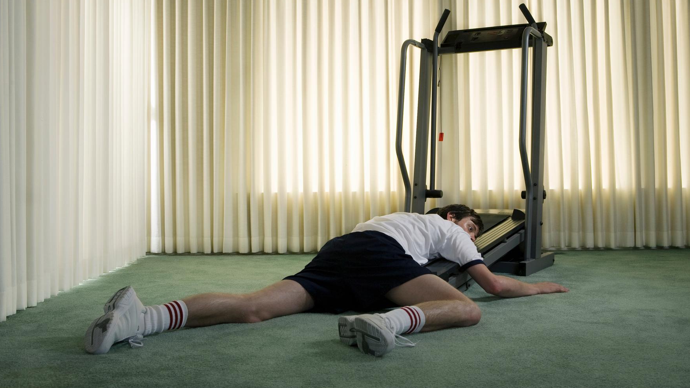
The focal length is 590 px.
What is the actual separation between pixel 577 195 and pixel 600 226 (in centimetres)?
30

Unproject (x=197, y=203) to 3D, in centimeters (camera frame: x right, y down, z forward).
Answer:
(-117, 8, 463)

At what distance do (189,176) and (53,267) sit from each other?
6.24 feet

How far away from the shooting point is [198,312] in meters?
1.96

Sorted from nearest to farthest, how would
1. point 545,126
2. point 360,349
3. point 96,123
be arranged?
point 360,349
point 96,123
point 545,126

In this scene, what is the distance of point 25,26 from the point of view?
2470mm

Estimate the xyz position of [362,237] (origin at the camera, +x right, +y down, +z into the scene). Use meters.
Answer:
(0.06, 0.16, 2.10)

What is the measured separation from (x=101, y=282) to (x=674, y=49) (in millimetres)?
4326

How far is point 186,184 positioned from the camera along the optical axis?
4.64 meters

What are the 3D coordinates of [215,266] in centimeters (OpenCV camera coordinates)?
(-86, 48, 389)

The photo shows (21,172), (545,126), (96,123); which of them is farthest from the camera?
(545,126)

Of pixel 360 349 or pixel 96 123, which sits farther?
pixel 96 123

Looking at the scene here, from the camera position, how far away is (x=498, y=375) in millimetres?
1481

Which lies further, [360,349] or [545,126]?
[545,126]

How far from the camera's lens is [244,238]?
15.1 feet

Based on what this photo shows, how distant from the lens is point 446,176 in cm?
463

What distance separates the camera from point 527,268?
3286 mm

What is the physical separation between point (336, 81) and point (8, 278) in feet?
9.68

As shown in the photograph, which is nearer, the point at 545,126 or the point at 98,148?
the point at 98,148

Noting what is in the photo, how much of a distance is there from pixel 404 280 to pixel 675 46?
3630mm

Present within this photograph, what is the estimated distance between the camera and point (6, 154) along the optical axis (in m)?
2.26

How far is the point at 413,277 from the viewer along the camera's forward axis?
2012 millimetres

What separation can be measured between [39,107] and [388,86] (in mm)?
2677
